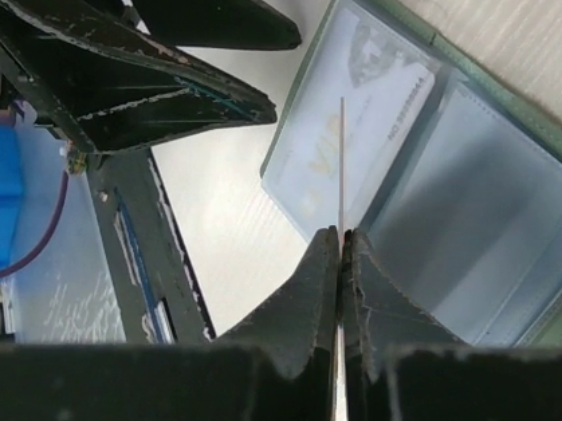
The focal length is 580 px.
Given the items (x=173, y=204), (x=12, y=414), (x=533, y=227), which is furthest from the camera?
(x=173, y=204)

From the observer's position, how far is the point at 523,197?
15.9 centimetres

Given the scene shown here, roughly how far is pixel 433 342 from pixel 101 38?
0.581 feet

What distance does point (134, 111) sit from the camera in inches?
9.97

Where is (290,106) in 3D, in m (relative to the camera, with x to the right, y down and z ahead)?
(0.005, -0.048, 0.268)

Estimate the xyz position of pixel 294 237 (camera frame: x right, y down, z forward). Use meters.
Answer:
(0.007, 0.012, 0.271)

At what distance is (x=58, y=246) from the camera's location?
2.140 ft

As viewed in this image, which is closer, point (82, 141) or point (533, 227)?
point (533, 227)

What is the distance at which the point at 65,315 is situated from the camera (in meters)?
0.62

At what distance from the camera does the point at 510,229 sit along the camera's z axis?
0.534 feet

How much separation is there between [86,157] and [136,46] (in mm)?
358

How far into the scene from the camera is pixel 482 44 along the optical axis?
179mm

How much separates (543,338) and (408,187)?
65 mm

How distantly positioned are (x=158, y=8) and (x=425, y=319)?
21.9cm

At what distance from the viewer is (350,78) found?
21.4 cm

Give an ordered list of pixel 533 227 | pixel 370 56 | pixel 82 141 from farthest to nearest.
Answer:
pixel 82 141 > pixel 370 56 > pixel 533 227

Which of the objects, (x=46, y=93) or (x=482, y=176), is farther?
(x=46, y=93)

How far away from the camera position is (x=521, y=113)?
0.540 ft

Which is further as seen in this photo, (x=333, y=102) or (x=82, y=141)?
(x=82, y=141)

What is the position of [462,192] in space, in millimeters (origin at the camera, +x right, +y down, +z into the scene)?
(57, -6, 177)

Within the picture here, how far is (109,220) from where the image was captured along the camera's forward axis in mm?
497

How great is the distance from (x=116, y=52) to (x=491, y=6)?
132mm

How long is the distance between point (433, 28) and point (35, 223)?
67.4cm
